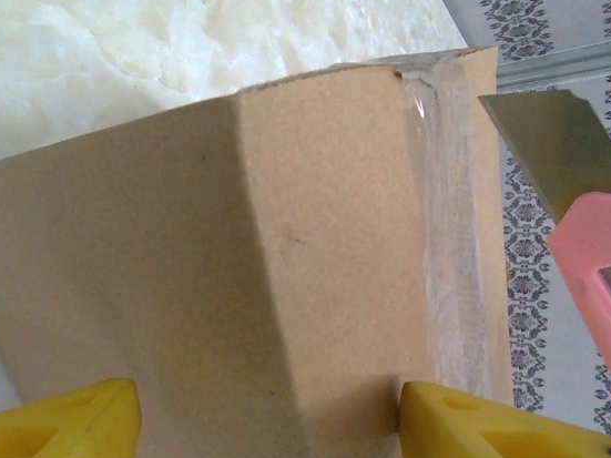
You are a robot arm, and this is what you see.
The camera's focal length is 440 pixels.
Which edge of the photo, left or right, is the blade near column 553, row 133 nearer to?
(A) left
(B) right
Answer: B
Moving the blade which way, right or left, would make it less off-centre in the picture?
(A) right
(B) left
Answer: B
